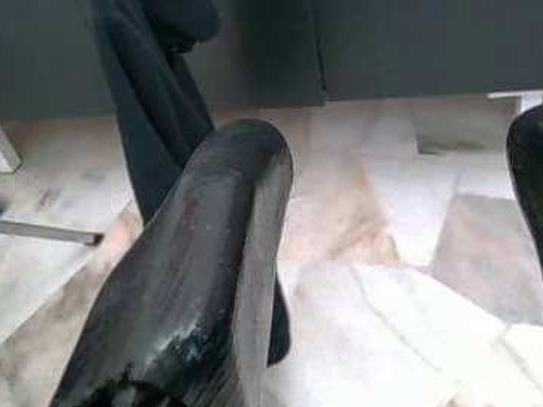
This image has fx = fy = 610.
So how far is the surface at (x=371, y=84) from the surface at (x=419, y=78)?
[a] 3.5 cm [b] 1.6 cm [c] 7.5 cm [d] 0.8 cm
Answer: c
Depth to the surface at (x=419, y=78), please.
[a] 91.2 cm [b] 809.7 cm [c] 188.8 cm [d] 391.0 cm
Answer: a
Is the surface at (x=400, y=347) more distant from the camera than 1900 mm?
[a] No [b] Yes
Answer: a
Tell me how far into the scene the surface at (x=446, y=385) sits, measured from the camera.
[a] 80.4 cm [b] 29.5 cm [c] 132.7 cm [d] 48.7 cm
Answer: a
